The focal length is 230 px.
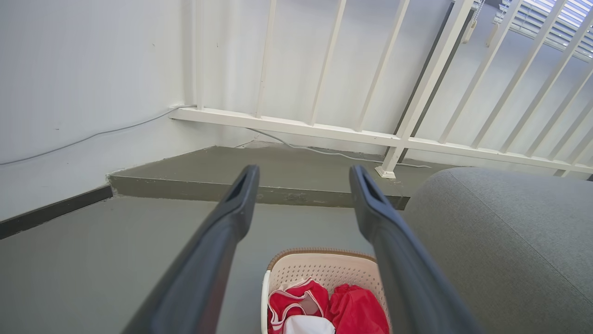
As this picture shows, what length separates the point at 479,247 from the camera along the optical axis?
0.453 m

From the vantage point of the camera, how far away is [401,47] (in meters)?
0.956

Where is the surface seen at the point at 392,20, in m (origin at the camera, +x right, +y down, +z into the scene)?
(0.387, -0.557, 0.886)

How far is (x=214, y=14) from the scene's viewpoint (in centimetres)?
67.5

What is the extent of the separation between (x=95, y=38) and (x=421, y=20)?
110.1 centimetres

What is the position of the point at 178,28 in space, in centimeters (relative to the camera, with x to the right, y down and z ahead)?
(-32.4, -36.5, 61.4)

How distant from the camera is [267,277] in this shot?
1.355 feet

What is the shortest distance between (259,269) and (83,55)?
648 mm

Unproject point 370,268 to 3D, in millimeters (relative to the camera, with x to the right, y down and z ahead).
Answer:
(174, 251, 514)

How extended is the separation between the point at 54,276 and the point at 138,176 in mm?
301

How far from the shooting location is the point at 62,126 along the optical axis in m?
0.505

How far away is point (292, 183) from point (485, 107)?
3.036 feet

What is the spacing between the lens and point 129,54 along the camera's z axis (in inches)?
21.70

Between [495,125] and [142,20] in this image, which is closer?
[142,20]

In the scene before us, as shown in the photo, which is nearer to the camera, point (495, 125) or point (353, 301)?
point (353, 301)

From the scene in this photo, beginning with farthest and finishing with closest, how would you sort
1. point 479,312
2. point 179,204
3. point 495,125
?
point 495,125 → point 179,204 → point 479,312

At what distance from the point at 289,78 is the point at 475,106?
82.2 cm

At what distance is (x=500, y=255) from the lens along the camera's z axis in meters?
0.415

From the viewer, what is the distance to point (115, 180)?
0.661 m

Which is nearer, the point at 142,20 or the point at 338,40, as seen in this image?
the point at 142,20

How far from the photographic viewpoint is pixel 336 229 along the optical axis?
748mm

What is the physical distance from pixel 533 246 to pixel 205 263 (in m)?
0.578

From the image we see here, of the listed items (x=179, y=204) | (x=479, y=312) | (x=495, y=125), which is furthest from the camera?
(x=495, y=125)
